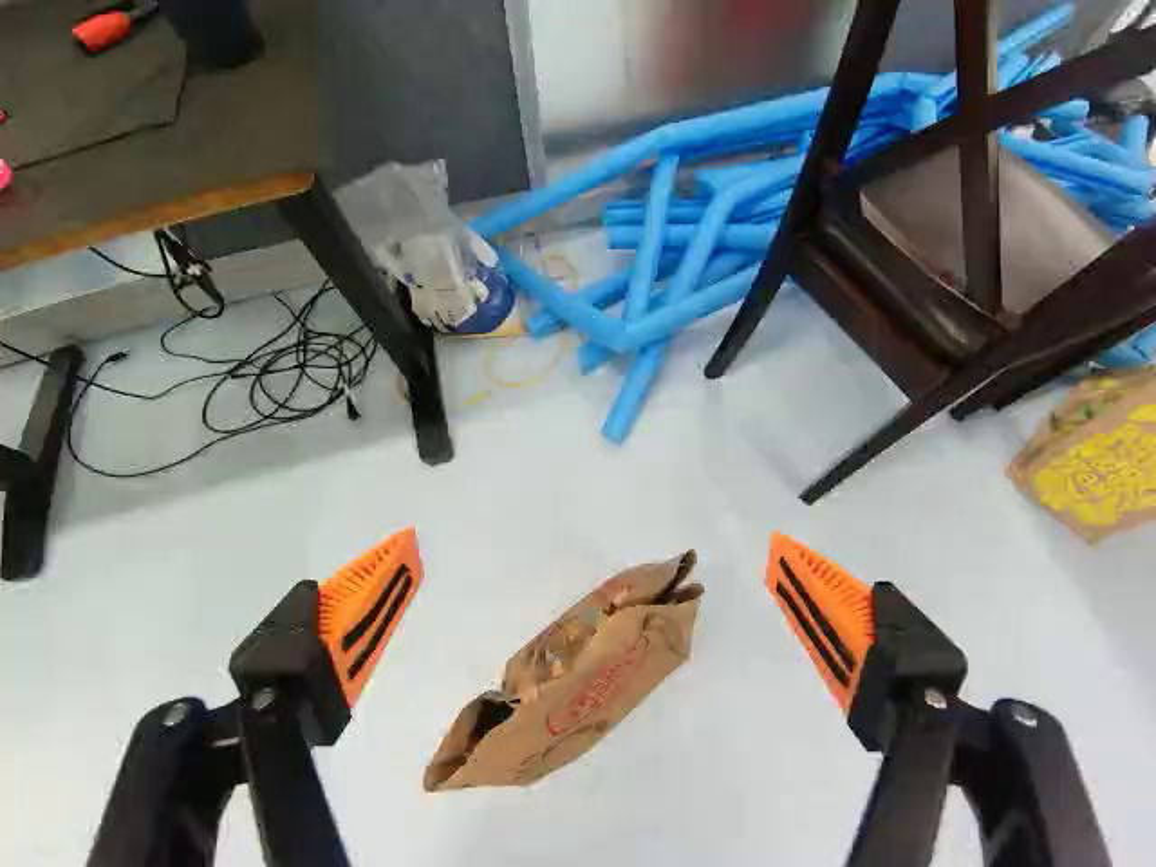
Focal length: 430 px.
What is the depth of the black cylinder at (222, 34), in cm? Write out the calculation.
Physical size ≈ 7.7 cm
Endpoints: (177, 34), (259, 34)
Size in pixels = 259 - 177 = 82 px
Distance from the camera = focal length × physical size / size in pixels = 430 × 7.7 / 82 = 40.4 cm
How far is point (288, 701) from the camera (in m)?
0.103
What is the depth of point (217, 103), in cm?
40.8
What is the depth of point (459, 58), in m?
0.839
